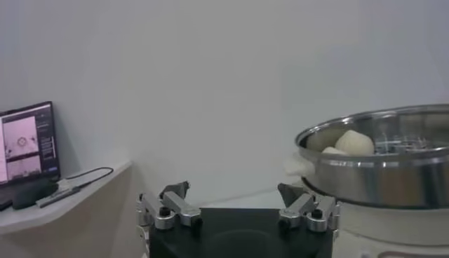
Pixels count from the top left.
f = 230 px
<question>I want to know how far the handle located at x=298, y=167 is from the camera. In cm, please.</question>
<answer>approximately 39 cm</answer>
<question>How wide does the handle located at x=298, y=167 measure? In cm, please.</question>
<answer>approximately 5 cm</answer>
